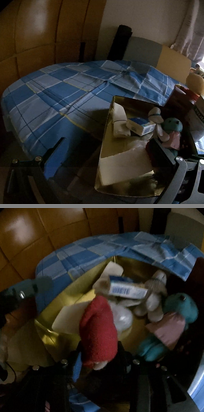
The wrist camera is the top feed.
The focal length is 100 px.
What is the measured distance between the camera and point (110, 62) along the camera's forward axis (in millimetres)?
726

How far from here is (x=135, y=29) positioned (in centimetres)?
92.8

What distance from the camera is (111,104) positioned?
0.27 meters

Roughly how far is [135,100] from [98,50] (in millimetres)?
1281

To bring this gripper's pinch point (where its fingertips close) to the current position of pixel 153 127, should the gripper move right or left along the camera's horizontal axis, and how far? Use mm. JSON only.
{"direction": "right", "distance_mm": 135}

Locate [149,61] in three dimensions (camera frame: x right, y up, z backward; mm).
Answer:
(477, 432, -853)

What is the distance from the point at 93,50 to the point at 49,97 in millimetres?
1171

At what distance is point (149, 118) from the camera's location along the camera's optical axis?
0.26 metres

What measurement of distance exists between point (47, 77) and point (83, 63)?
35.7 centimetres

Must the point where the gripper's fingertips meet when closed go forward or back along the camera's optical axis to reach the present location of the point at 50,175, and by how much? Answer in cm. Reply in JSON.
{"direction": "back", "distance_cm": 7.1}

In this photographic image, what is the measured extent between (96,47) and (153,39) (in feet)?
2.68

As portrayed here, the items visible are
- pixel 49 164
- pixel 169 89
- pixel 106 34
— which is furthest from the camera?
pixel 106 34

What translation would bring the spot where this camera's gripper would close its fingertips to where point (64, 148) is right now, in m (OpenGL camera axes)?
(-0.051, -0.006, 0.033)

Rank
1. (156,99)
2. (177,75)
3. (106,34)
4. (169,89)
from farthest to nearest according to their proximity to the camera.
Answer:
(106,34)
(177,75)
(169,89)
(156,99)

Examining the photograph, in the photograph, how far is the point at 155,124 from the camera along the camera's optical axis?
234mm

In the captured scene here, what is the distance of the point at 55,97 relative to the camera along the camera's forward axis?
342 millimetres

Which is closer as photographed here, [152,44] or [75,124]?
[75,124]

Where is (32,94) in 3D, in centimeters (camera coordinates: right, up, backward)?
(-30.6, 4.1, -34.2)

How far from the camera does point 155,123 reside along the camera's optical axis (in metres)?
0.24

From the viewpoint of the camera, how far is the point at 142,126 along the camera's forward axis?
0.20 meters

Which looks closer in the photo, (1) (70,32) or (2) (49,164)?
(2) (49,164)

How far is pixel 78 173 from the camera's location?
154 mm

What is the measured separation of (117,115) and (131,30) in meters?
1.24

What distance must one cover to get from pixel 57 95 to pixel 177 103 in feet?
1.55

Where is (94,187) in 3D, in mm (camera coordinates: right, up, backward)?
(-18, -164, -132)

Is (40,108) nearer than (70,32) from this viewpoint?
Yes

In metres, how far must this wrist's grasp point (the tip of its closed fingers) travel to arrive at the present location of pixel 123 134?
0.12
